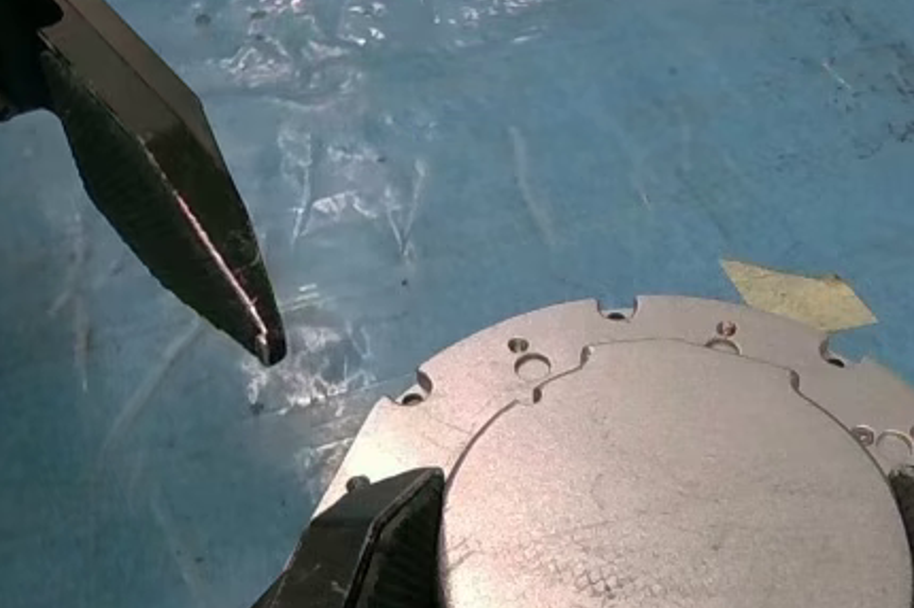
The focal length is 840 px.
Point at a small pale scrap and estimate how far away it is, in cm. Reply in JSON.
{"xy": [825, 302], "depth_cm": 18.6}
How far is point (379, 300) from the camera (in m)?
0.187
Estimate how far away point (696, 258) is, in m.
0.196
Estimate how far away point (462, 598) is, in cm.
9.0
